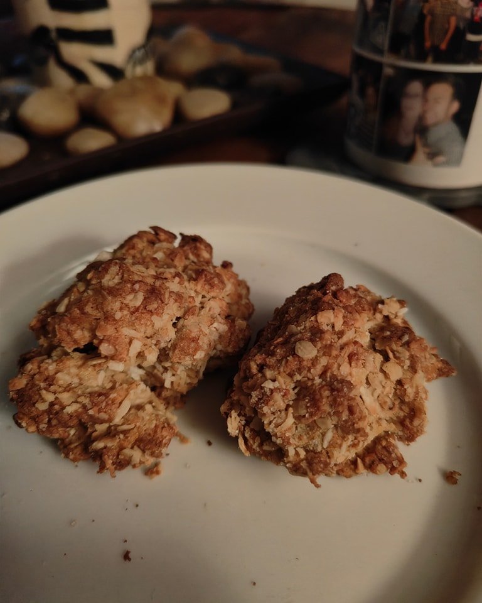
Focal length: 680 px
the golden brown biscuit near <130, 347> depth estimate: 203 mm.
